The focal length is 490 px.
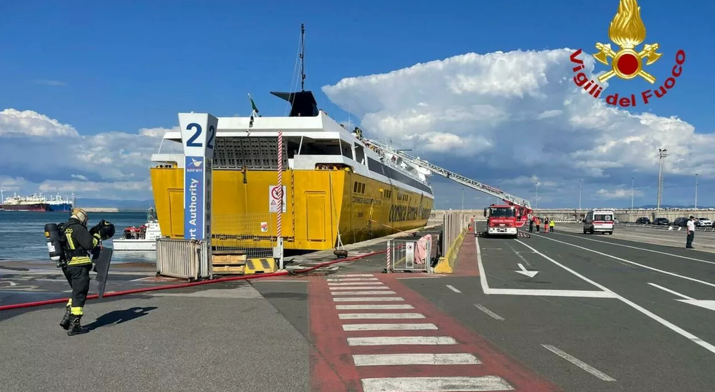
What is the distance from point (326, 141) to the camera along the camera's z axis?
2946 cm

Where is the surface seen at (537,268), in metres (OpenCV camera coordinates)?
(6.57, 2.66, 17.77)

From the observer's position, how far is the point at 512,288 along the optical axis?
42.4 ft

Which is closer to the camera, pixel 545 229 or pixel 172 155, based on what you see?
pixel 172 155

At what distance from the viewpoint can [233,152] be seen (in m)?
27.4

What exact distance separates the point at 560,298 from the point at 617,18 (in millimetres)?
14511

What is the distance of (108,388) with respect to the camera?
5.16 meters

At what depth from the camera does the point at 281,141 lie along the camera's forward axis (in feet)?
56.1

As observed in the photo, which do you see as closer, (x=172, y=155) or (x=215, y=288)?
(x=215, y=288)

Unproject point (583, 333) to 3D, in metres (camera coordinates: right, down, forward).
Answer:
(3.70, 2.25, 7.94)

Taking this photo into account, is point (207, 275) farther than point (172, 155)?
No

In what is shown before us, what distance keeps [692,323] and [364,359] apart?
653cm

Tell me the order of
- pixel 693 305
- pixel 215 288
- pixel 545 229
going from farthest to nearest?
1. pixel 545 229
2. pixel 215 288
3. pixel 693 305

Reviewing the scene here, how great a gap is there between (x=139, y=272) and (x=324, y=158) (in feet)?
38.5

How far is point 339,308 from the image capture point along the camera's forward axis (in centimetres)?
998

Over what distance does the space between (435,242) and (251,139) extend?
41.5 ft

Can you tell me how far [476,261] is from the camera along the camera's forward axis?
2037 cm

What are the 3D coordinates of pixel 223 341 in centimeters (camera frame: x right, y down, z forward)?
(-198, 215, 719)

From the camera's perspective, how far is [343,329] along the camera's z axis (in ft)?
26.6

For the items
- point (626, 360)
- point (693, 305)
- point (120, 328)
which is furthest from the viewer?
point (693, 305)

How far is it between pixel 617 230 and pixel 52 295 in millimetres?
67323

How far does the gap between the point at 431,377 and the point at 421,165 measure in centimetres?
7055

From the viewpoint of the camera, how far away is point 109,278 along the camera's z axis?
15.0 m
